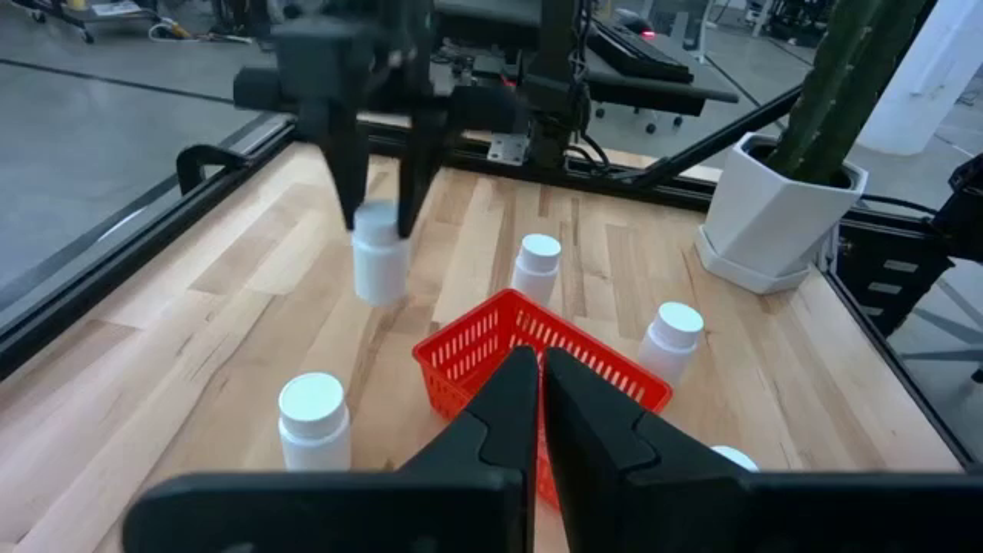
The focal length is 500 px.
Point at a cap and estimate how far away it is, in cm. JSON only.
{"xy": [312, 394], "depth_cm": 28.5}
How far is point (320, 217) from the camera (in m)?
0.56
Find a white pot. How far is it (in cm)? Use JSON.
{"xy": [773, 214], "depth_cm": 50.3}
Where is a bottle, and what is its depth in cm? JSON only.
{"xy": [315, 424], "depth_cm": 27.5}
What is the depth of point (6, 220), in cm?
184.5
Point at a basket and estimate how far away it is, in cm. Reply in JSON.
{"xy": [463, 352], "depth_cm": 38.5}
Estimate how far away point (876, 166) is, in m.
3.21
